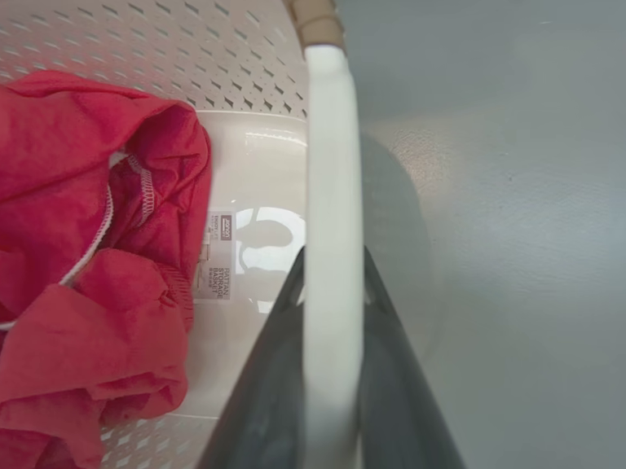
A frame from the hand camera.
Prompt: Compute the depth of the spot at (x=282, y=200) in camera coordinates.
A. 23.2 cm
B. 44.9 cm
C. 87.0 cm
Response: A

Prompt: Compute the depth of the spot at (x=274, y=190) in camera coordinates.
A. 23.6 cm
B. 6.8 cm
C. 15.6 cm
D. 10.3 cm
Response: A

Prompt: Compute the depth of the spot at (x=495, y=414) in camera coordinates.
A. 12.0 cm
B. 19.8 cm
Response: B

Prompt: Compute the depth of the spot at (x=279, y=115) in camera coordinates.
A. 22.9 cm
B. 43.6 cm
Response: A

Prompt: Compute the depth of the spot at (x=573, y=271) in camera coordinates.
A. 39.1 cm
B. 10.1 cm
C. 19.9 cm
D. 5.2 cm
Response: C

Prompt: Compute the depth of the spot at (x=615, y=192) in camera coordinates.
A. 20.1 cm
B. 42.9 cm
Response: A

